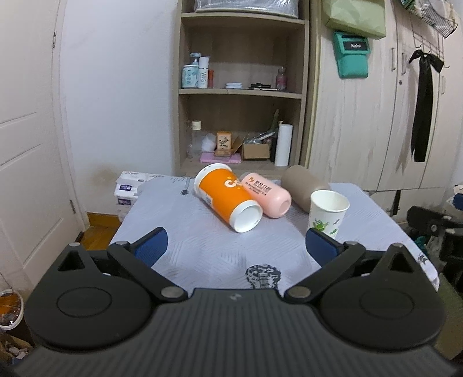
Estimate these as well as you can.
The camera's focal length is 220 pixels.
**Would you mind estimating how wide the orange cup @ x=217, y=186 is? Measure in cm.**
6.8 cm

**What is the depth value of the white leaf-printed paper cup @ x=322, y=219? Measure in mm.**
314 mm

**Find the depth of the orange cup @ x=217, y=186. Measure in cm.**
39.5 cm

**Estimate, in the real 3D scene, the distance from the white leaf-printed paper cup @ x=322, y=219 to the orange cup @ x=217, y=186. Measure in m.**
0.192 m

